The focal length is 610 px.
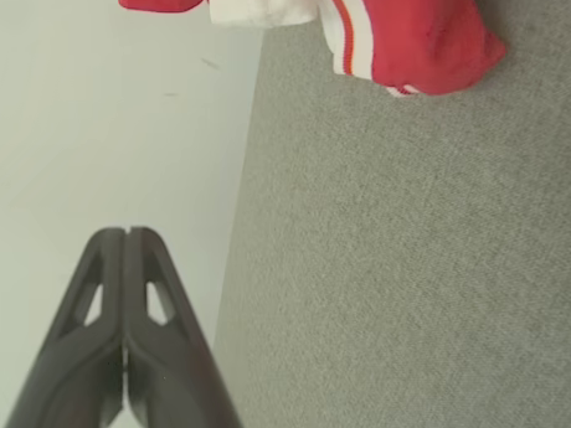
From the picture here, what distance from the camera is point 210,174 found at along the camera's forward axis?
639mm

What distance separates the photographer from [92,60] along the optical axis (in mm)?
541

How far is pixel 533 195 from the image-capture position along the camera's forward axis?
184 mm

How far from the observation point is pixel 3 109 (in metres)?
0.540

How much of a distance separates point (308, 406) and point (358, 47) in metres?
0.204

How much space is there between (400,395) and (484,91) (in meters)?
0.117

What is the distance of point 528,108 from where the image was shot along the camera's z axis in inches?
7.22

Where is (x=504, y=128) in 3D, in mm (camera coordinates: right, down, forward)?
(61, -25, 192)

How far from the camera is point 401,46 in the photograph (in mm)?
180

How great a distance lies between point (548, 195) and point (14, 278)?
0.583m

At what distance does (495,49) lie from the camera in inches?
7.15

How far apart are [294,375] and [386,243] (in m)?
0.125

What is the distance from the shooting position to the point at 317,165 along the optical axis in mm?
315

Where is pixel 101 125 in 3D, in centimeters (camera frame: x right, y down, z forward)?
(-17.8, -8.6, 57.6)

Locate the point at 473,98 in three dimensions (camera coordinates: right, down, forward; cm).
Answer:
(5.6, -3.6, 20.4)

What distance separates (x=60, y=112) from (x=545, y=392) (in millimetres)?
490

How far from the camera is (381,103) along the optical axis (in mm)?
254

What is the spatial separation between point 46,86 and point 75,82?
2.7cm
